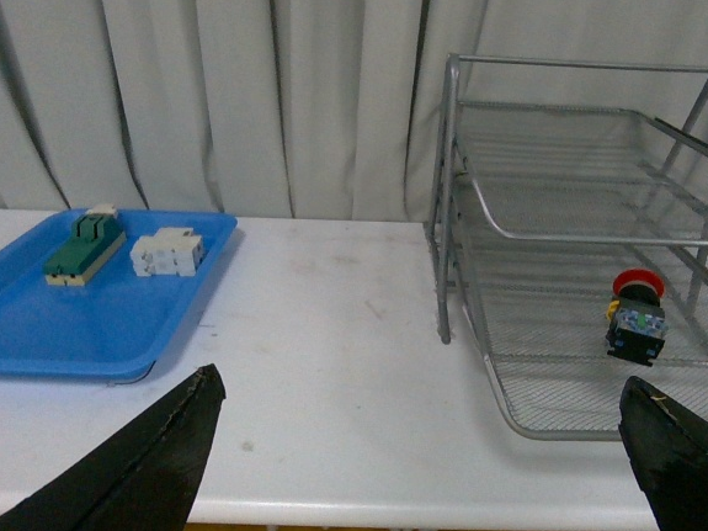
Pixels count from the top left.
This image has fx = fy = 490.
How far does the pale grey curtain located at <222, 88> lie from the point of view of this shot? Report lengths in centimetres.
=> About 63.5 centimeters
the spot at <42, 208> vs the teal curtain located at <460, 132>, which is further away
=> This image doesn't seem to have a teal curtain in it.
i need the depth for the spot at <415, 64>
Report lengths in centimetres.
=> About 61.1 centimeters
